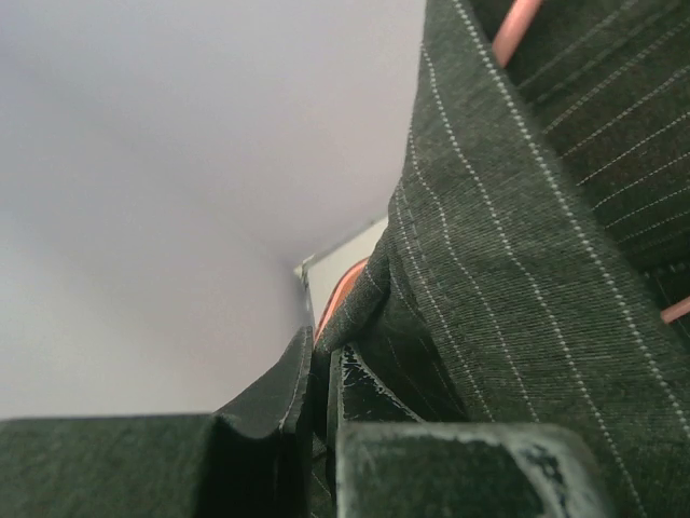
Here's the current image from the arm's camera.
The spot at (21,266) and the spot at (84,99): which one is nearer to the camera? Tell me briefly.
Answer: The spot at (21,266) is closer.
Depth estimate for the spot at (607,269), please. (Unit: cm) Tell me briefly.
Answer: 6.4 cm from the camera.
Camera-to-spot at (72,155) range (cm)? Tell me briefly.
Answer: It's about 55.6 cm away.
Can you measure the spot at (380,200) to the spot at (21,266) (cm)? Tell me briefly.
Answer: That's roughly 59.0 cm.
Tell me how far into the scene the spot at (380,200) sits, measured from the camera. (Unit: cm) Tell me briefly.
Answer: It's roughly 84.0 cm from the lens.
